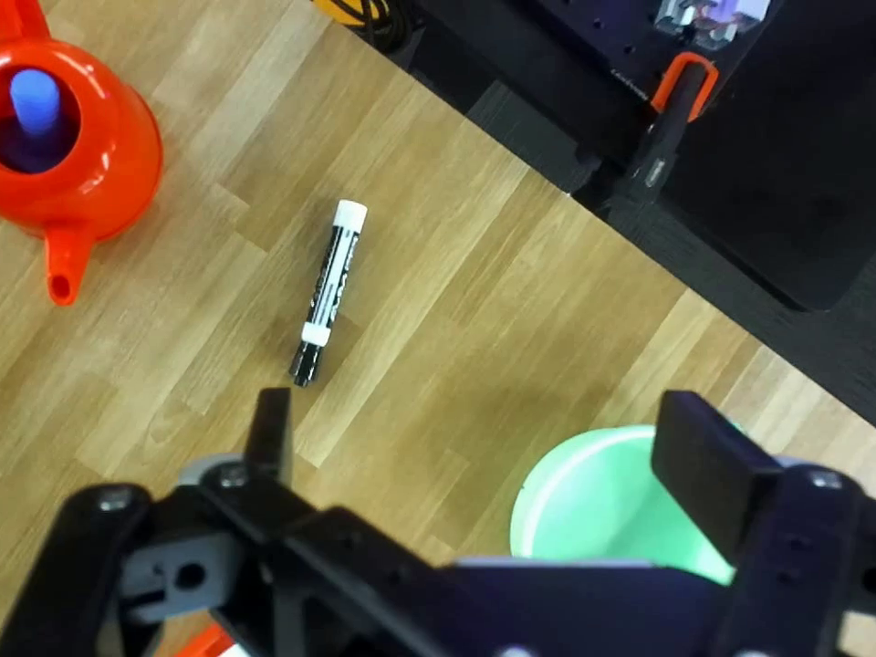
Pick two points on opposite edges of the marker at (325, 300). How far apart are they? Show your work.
Actual size ≈ 12.1 cm
Edges: (301, 386), (354, 201)
Size in the image = √((354 - 301)² + (386 - 201)²) = 192 px
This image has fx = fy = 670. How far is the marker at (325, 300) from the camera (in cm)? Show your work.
Depth = focal length · actual size / size in the image = 670 · 12.1 / 192 = 42.2 cm
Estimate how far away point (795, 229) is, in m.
0.449
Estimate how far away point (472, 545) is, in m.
0.450
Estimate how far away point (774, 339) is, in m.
1.249
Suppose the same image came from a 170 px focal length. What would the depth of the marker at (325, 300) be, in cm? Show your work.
Depth = focal length · actual size / size in the image = 170 · 12.1 / 192 = 10.7 cm
